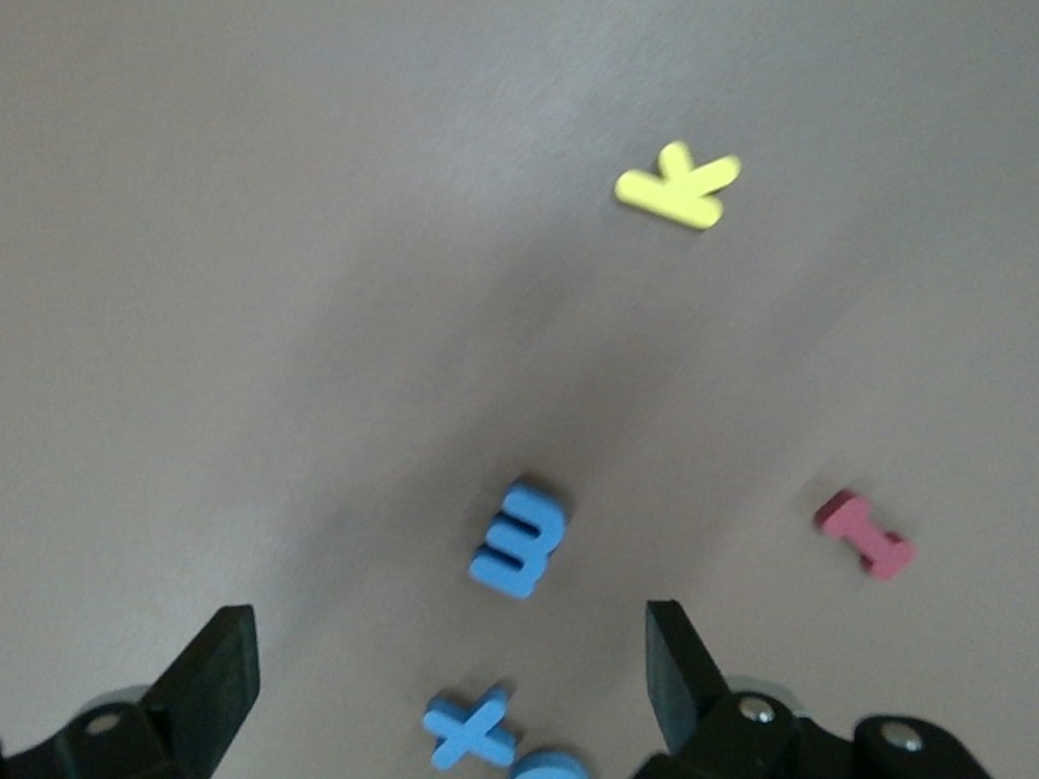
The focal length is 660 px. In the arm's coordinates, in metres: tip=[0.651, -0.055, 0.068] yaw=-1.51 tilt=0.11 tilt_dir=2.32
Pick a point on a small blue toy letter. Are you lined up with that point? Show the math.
Small blue toy letter: at (523, 535)
Spot straight below the gripper: (480, 503)
Error right in the picture ≈ 0.014 m
Error up in the picture ≈ -0.009 m
Picture right, in the arm's axes = (cos(yaw), sin(yaw)) = (cos(-1.51), sin(-1.51)) = (0.061, -0.998)
Picture up, in the arm's axes = (-sin(yaw), cos(yaw)) = (0.998, 0.061)
Move = error right × picture right + error up × picture up = 0.014 × (0.061, -0.998) + (-0.009) × (0.998, 0.061) = (-0.008, -0.015) m
Goal = tip + move = (0.651, -0.055) + (-0.008, -0.015) = (0.643, -0.070) m
Length of the move = √((-0.008)² + (-0.015)²) = 0.017 m
Lined up (within 0.02 m)? 0.017 < 0.02, so yes
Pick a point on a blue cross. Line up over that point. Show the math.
Blue cross: at (475, 732)
Spot straight below the gripper: (480, 503)
Error right in the picture ≈ -0.003 m
Error up in the picture ≈ -0.088 m
Picture right, in the arm's axes = (cos(yaw), sin(yaw)) = (cos(-1.51), sin(-1.51)) = (0.061, -0.998)
Picture up, in the arm's axes = (-sin(yaw), cos(yaw)) = (0.998, 0.061)
Move = error right × picture right + error up × picture up = -0.003 × (0.061, -0.998) + (-0.088) × (0.998, 0.061) = (-0.088, -0.002) m
Goal = tip + move = (0.651, -0.055) + (-0.088, -0.002) = (0.563, -0.057) m
Length of the move = √((-0.088)² + (-0.002)²) = 0.088 m
Lined up before moving (within 0.02 m)? 0.088 ≥ 0.02, so no
